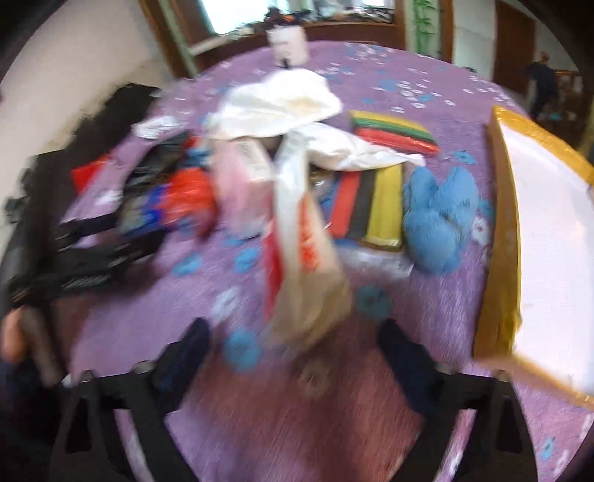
Give me the range from the camera to the surface at (342,228). (in centimetres) Round it. 14
Say how far the surface at (373,82) is from the surface at (252,224). (in centimetres) Round it. 35
Is the surface at (421,286) at less than 7.3cm from the camera? Answer yes or no. no
camera to the surface at (220,77) distance pls
(in centimetres) Round it. 46
The surface at (252,224) or the surface at (373,82), farther from camera? surface at (373,82)
More than 20cm between the camera and the surface at (405,280)? Answer yes or no. no
The surface at (196,171) is how far from the camera (centimetres)? Round it. 17
The surface at (342,228) to the surface at (196,171), how far (centimetres)? Round it. 13
